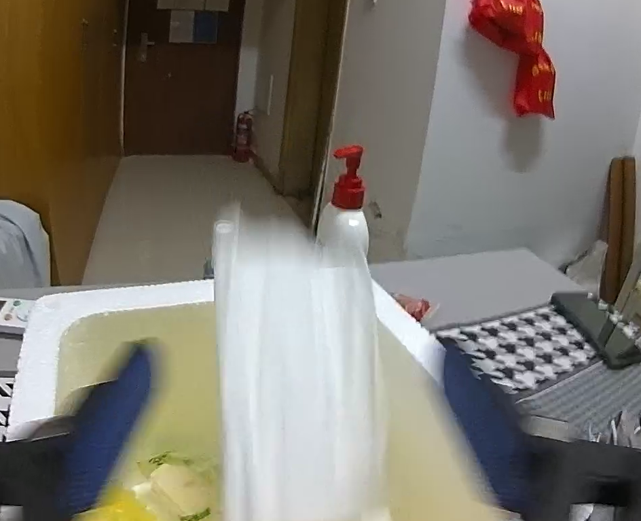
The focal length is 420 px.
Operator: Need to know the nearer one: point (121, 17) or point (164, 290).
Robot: Point (164, 290)
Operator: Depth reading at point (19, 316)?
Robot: 0.339 meters
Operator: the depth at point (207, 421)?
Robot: 0.216 meters
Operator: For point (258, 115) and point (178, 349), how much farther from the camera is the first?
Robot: 3.245 meters
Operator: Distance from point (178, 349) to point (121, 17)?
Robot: 3.442 meters
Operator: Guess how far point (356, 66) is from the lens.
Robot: 1.789 meters
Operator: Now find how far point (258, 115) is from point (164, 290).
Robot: 3.511 meters
